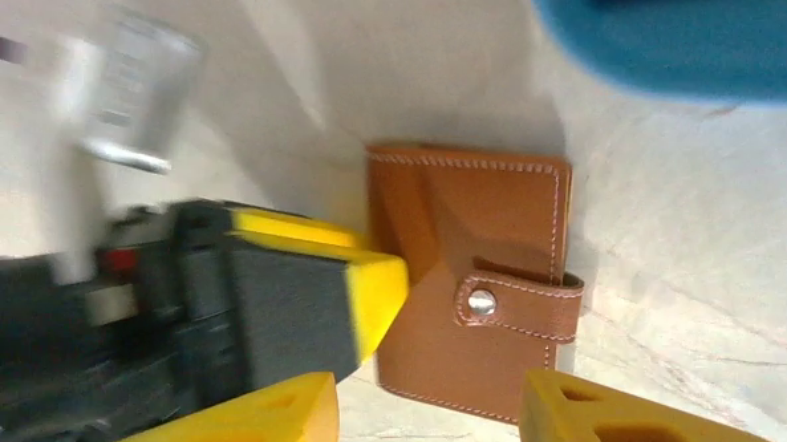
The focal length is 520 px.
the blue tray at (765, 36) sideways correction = Right 9.2 centimeters.
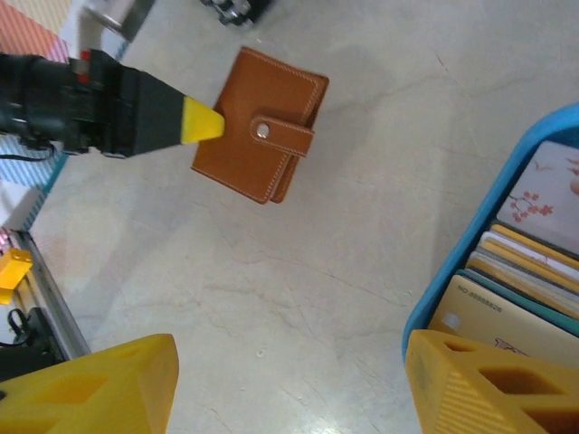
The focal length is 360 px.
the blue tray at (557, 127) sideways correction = Right 15.1 centimeters.
